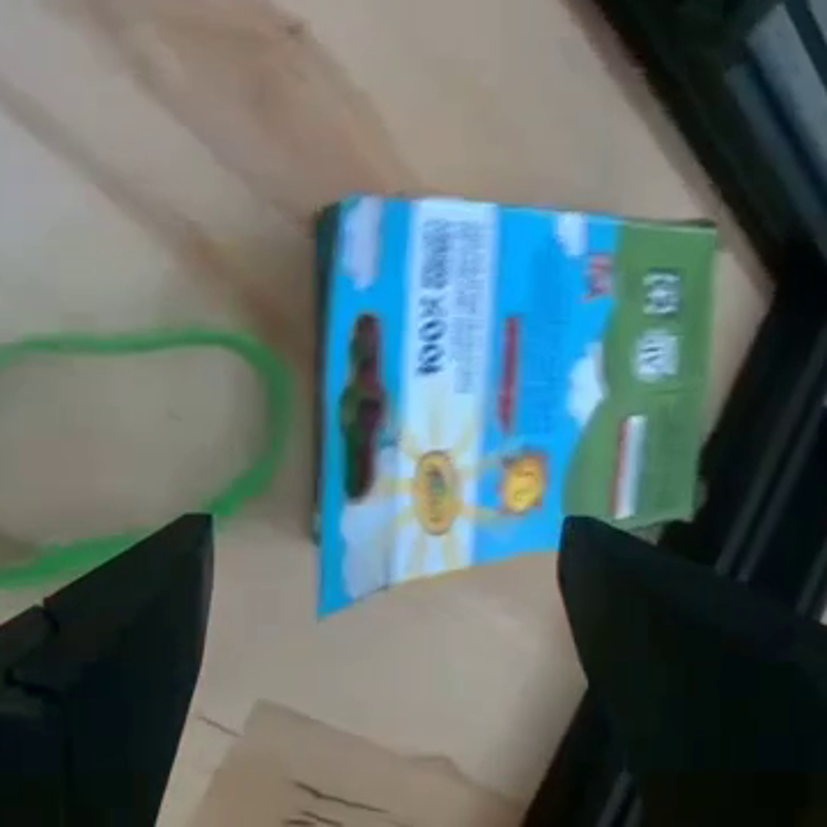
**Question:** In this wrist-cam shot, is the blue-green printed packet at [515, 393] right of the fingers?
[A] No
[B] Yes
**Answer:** B

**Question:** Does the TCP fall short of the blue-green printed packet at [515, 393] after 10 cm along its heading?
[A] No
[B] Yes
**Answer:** A

